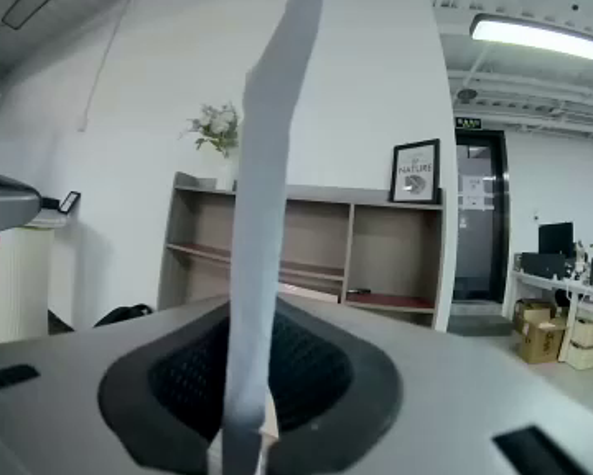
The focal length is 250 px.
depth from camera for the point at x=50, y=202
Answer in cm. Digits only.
109.8
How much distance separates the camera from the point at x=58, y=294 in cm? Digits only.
119.8
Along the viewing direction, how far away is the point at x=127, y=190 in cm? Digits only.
106.7
